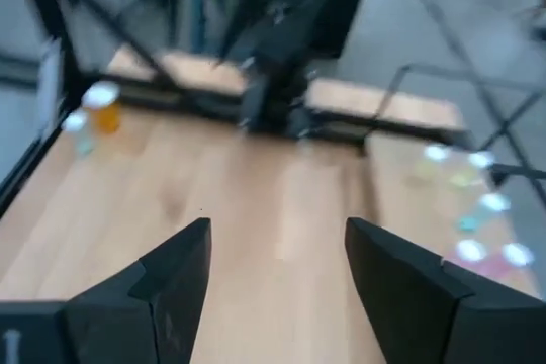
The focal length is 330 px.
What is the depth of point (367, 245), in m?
0.09
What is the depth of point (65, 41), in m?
0.51
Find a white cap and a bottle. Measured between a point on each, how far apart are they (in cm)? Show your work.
White cap: at (101, 95), depth ≈ 51.1 cm
Bottle: at (76, 126), depth ≈ 47.4 cm
Gap in the image plane ≈ 5.9 cm
Depth gap = 51.1 − 47.4 = 3.7 cm
Distance = √(gap in the image plane² + depth gap²) = √(5.9² + 3.7²) = 7.0 cm
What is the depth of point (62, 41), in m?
0.51
